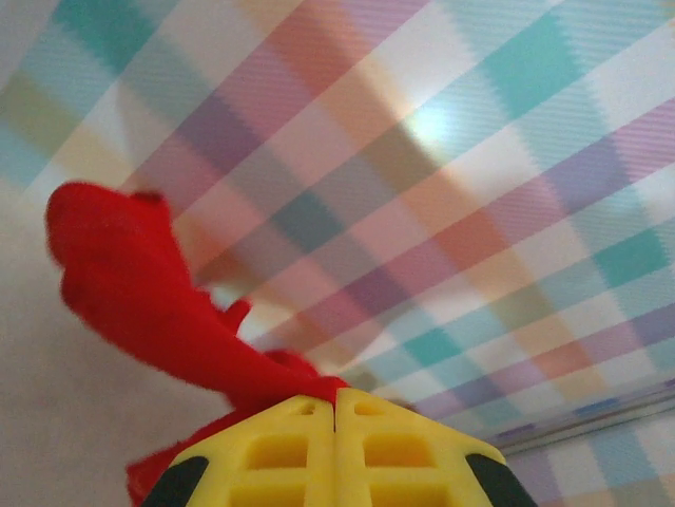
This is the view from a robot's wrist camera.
the point at (328, 117) compared to the point at (606, 326), nearer: The point at (328, 117)
depth to the point at (57, 355): 53.8 cm
distance to the point at (210, 278) minus distance to the point at (553, 110): 19.9 cm
measured depth of the point at (205, 44): 47.4 cm
sensor-to-point at (24, 177) distance: 59.7 cm
dist the point at (57, 355) to the point at (328, 117): 46.8 cm
real distance the point at (24, 177) to the point at (205, 44): 35.0 cm
